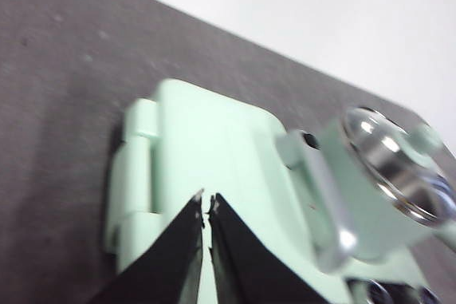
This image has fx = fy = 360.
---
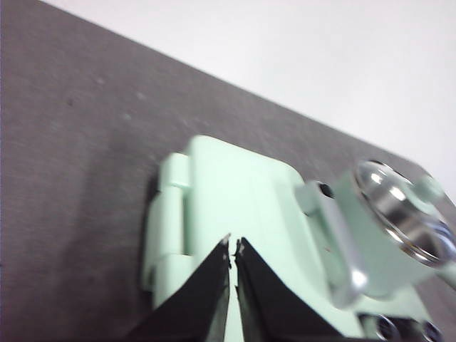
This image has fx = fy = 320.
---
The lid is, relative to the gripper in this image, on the right.
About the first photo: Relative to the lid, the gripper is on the left.
